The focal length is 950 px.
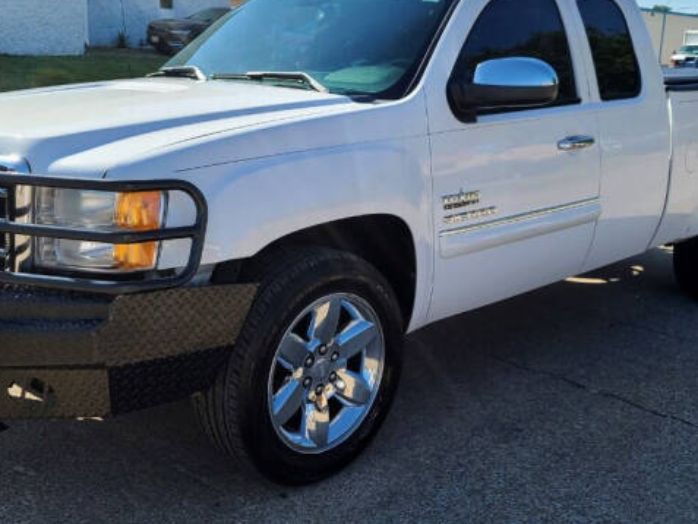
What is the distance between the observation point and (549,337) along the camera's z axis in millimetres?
5362

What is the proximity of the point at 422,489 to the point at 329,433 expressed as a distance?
0.40 metres

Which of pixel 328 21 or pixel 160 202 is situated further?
pixel 328 21

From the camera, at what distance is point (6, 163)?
2903 mm

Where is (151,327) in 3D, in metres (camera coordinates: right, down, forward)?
(-0.60, 0.20, 2.87)

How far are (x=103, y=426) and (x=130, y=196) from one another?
1492mm

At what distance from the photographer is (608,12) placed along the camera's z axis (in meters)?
4.95

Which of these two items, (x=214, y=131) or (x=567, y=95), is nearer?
(x=214, y=131)

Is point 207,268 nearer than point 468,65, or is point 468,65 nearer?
point 207,268

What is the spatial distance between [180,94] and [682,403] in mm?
2684

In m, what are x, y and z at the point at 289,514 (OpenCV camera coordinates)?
(-0.21, 0.88, 3.32)

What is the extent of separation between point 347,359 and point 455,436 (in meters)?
0.72

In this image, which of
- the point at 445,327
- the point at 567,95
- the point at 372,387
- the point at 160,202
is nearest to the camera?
the point at 160,202

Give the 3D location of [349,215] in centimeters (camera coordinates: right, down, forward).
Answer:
(0, -17, 340)

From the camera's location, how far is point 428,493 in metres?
3.49

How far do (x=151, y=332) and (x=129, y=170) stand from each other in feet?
1.63

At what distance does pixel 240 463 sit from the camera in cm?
332

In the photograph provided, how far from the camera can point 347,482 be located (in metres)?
3.57

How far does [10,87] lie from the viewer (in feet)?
51.6

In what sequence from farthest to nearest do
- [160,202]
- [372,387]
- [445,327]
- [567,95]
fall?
[445,327] → [567,95] → [372,387] → [160,202]

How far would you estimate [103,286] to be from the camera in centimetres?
281

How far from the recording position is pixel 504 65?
3816mm

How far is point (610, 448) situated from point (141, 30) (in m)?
29.1
